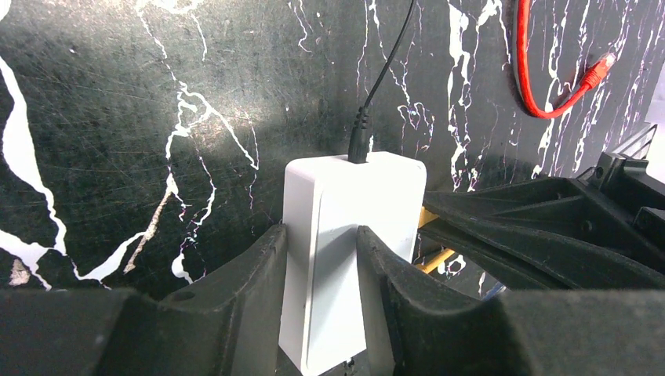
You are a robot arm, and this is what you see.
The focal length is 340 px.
the thin black lead at [361, 141] offset left or right: 1.8 cm to the right.
fingertip plane to the thin black lead at [361, 141]: 3.1 cm.
